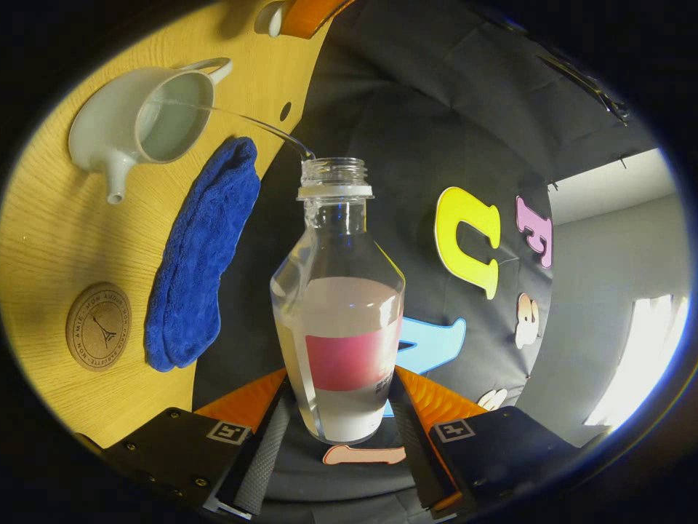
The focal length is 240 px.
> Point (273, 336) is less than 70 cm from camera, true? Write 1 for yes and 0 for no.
1
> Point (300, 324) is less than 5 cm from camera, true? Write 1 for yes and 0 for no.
0
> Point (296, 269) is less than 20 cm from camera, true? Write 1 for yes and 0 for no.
1
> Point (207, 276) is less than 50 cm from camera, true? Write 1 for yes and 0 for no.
1
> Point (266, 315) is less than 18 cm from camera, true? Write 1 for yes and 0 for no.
0
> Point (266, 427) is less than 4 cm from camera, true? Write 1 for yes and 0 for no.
0
